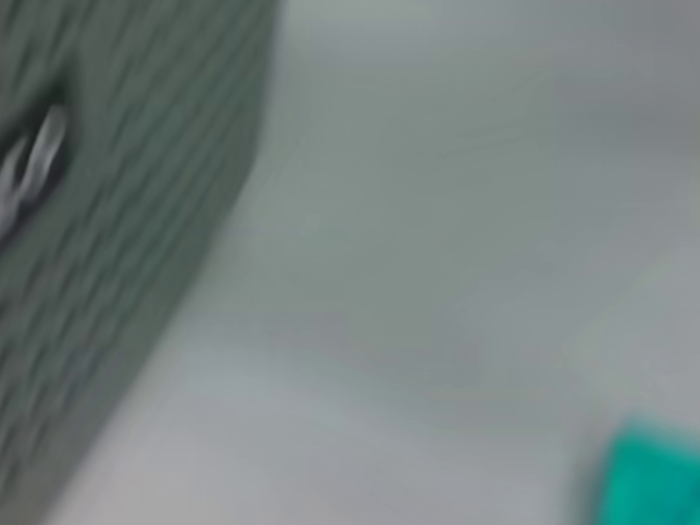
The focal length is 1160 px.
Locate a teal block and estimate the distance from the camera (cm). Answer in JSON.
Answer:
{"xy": [674, 510], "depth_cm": 27.3}

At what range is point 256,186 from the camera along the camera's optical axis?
1.127ft

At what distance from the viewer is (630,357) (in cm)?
31.5

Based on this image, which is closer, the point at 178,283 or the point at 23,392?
the point at 23,392

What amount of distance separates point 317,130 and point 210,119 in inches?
4.02

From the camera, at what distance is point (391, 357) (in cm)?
30.4

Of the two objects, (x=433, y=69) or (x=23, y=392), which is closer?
(x=23, y=392)

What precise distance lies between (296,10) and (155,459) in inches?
7.76

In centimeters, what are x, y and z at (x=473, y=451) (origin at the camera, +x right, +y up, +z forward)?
(3.0, -4.6, 28.7)

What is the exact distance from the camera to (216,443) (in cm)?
27.8

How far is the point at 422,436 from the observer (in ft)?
0.944

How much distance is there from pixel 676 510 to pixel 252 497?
9.6cm

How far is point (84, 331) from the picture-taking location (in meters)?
0.227

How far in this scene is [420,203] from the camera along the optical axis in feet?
1.140

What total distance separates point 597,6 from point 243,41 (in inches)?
8.20

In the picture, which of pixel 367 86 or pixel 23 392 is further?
pixel 367 86

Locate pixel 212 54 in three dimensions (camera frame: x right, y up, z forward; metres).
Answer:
(-0.030, 0.046, 0.251)

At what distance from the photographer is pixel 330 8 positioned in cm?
41.6
